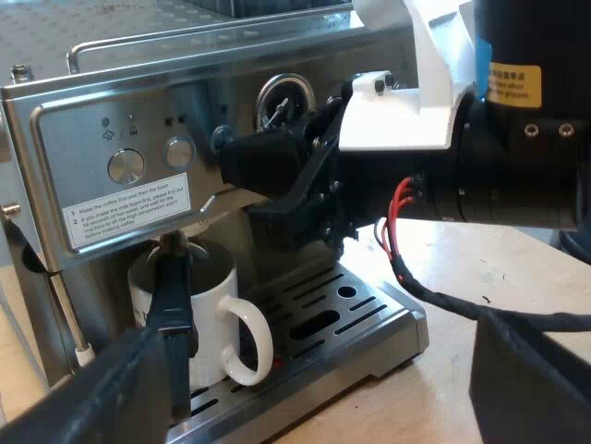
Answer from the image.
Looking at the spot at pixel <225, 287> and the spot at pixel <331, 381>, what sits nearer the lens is the spot at pixel <225, 287>.
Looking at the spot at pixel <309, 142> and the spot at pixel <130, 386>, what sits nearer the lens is the spot at pixel <130, 386>.
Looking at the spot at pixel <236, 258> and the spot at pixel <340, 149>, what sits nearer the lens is the spot at pixel <340, 149>.
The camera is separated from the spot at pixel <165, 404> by 116mm.
